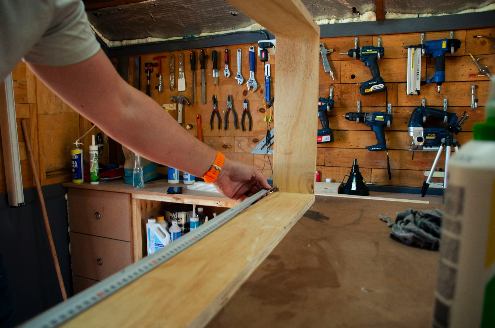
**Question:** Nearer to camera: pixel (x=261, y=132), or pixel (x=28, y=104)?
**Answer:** Pixel (x=28, y=104)

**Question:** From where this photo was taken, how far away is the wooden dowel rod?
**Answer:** 2.33 m

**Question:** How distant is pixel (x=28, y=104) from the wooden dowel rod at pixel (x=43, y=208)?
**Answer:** 0.61 m

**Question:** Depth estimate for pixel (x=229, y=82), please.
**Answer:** 2.77 m

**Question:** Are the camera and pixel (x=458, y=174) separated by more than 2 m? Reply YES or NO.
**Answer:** NO

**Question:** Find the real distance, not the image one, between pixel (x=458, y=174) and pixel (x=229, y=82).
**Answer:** 2.15 m

